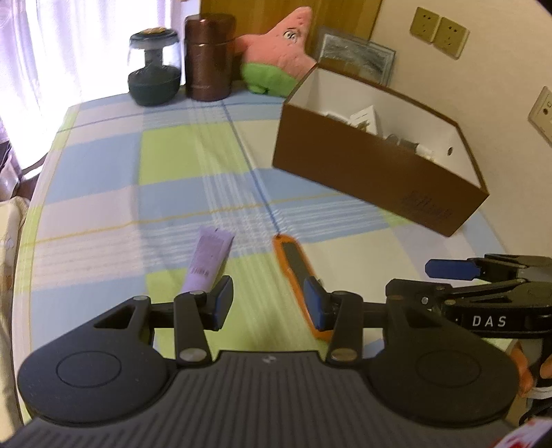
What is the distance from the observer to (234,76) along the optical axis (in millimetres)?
542

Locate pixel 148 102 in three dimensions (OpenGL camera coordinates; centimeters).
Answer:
(-25.6, 25.0, -46.9)

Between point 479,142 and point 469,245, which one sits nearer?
point 469,245

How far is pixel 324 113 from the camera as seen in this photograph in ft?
1.789

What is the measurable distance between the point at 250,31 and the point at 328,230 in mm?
512

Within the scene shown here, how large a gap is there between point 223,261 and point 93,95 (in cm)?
147.7

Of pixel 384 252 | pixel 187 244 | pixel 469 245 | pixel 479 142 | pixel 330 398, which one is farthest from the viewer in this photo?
pixel 479 142

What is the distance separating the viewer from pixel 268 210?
14.06 inches

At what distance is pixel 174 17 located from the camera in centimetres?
97.8

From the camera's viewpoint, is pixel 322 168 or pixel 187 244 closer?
pixel 187 244

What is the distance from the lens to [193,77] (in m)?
0.477

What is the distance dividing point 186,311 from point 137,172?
13.50 inches

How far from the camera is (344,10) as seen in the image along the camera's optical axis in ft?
1.670

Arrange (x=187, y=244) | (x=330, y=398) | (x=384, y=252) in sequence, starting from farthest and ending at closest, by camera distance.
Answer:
(x=384, y=252)
(x=187, y=244)
(x=330, y=398)

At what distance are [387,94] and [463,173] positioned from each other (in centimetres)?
22.7

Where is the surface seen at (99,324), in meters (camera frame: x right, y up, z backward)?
(-0.057, -0.036, -0.068)

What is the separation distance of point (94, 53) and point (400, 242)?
157.2cm

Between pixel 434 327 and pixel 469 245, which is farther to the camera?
pixel 469 245

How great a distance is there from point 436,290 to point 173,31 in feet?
1.938

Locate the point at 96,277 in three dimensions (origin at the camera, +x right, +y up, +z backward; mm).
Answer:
(-205, -70, -253)

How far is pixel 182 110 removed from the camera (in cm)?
48.7

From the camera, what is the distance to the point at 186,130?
44.4 cm

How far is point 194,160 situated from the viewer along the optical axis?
15.68 inches
